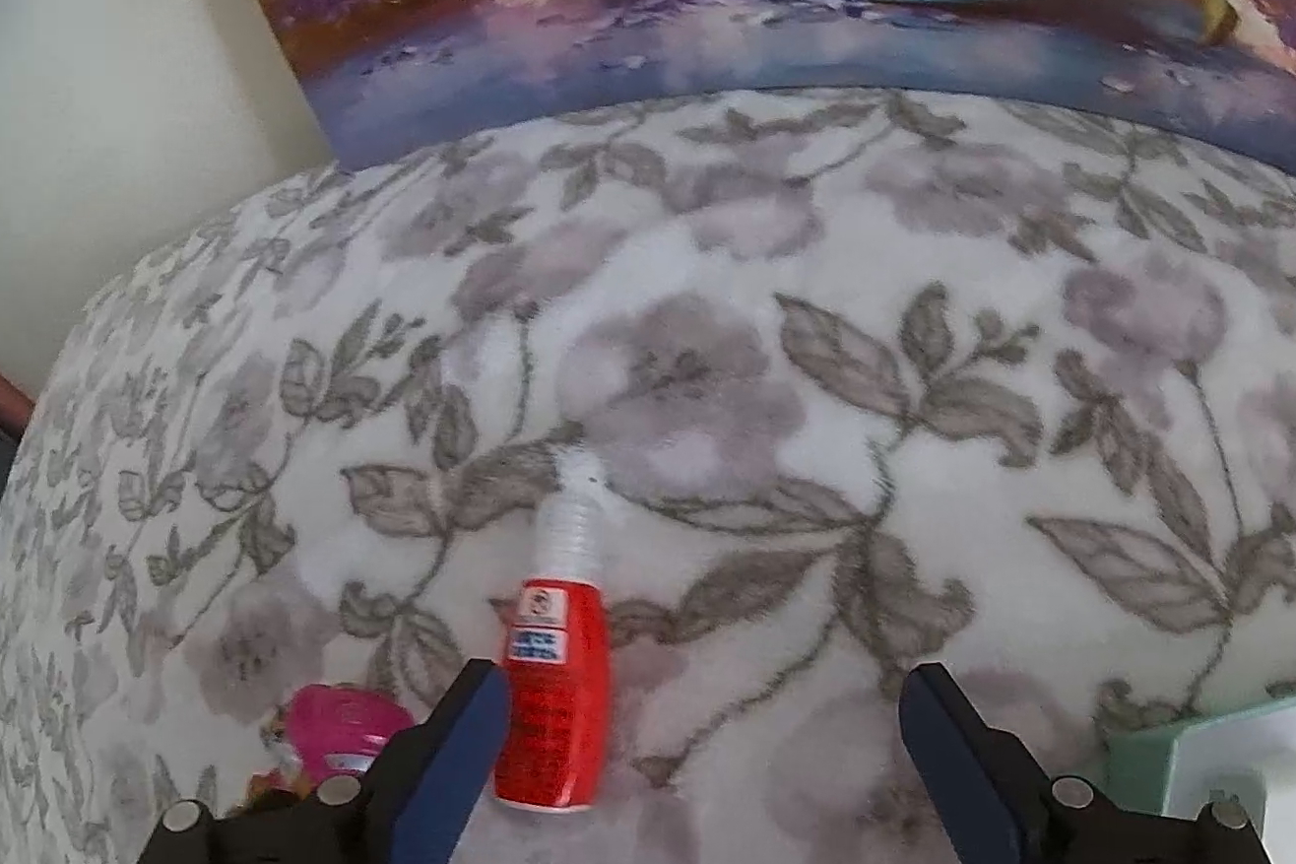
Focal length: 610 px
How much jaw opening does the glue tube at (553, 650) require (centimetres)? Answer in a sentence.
The glue tube at (553, 650) is roughly 2.3 cm across.
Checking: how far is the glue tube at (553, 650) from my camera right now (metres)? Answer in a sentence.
The distance from the camera to the glue tube at (553, 650) is 0.128 m.
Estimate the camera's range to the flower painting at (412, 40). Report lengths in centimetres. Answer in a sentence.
The flower painting at (412, 40) lies at roughly 20.3 cm from the camera.
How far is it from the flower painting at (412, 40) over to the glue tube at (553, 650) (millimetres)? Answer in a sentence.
The segment joining the flower painting at (412, 40) and the glue tube at (553, 650) has a length of 285 mm.
